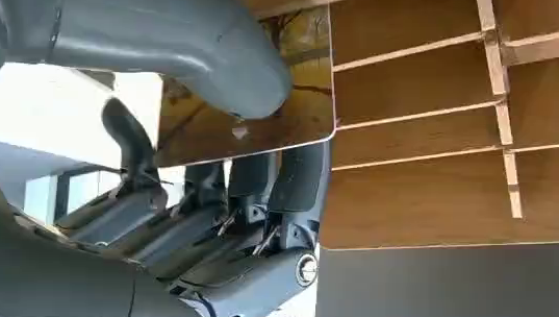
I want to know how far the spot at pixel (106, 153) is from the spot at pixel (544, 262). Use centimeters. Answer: 49.0
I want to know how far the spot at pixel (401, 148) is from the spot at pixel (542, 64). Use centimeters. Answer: 5.9
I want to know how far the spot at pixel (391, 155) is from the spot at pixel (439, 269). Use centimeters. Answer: 14.5
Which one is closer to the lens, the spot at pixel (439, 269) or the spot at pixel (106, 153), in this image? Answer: spot at pixel (439, 269)
